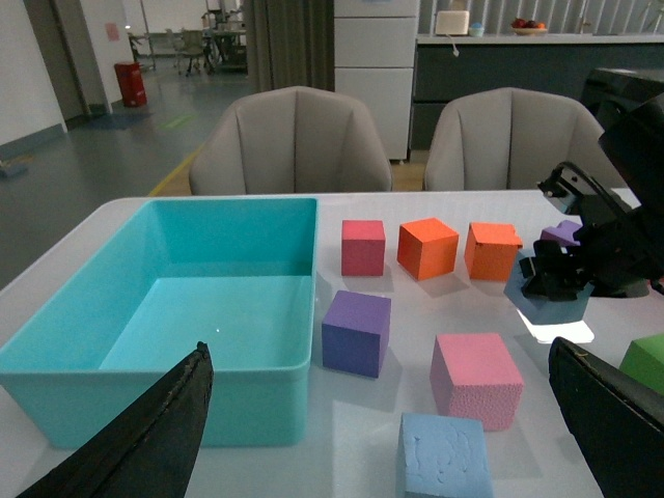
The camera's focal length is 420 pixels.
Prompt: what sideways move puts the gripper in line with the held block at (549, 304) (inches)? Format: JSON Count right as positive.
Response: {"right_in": 7.9}

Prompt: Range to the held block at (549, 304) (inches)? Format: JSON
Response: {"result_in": 15.6}

